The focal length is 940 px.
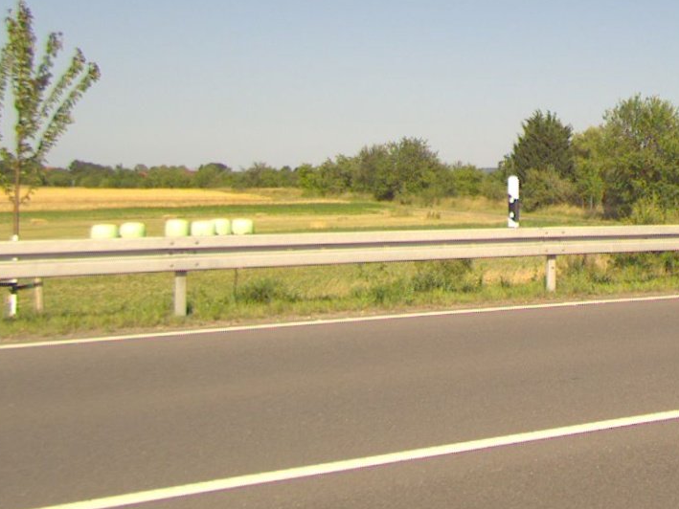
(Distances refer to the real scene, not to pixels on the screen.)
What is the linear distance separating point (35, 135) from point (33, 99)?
56 cm

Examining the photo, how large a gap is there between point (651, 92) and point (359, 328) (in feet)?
229

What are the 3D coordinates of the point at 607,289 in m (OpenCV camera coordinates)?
(2.97, 0.40, 10.26)

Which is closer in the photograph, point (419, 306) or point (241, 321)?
point (241, 321)

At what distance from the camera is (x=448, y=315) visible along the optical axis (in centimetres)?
893

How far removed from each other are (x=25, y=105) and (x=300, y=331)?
233 inches

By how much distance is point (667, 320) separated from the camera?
27.1ft

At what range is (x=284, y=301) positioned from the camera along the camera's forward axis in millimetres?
9563

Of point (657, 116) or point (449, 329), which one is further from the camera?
point (657, 116)

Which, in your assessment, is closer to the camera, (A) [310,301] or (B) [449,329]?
(B) [449,329]

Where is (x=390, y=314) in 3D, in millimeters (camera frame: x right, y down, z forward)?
(491, 530, 8889)

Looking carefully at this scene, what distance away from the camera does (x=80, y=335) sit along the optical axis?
8314 millimetres

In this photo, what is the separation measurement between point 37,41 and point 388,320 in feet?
22.1

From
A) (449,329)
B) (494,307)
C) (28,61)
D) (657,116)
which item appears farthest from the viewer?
(657,116)

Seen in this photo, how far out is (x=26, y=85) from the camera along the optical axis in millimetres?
12826

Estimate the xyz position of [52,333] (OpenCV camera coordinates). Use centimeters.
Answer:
(-223, 59, 847)

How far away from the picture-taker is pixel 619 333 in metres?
7.78

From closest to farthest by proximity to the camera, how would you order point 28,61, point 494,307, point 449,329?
point 449,329 → point 494,307 → point 28,61

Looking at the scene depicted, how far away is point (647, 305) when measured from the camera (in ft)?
30.2

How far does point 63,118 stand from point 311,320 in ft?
17.6

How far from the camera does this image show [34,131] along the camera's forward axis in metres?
13.1

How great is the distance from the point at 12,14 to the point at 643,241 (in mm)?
8281

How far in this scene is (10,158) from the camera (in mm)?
12963
